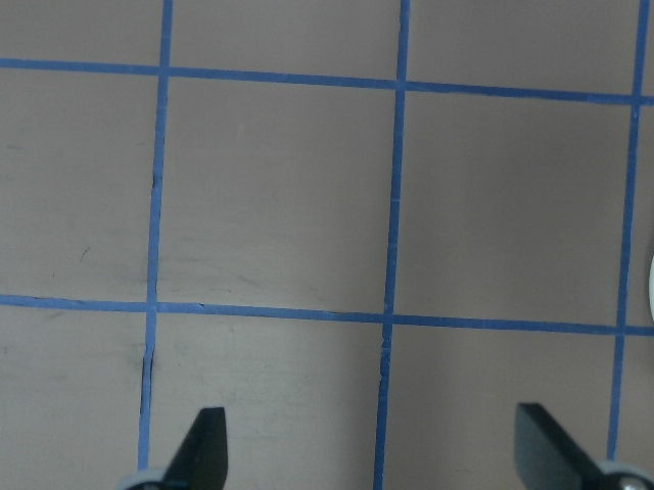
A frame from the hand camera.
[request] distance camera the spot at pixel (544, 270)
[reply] 0.484 metres
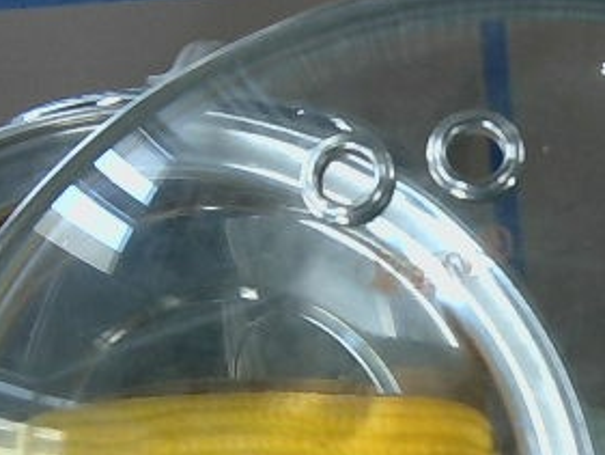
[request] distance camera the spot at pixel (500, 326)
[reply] 0.250 metres
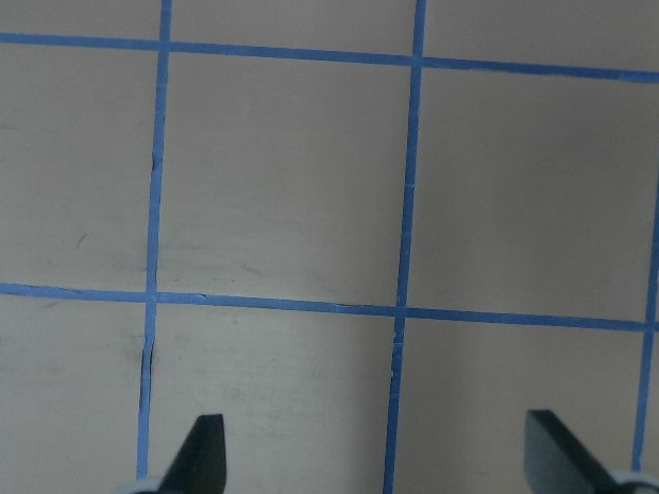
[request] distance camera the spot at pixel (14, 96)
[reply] 0.468 metres
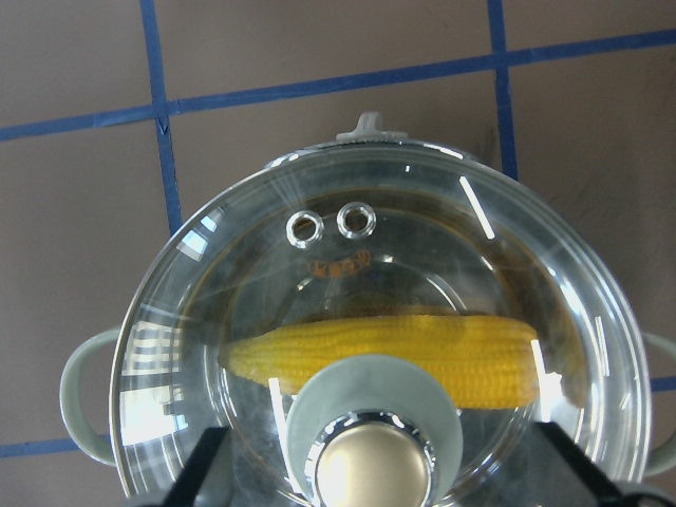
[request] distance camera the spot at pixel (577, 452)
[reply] 0.123 metres
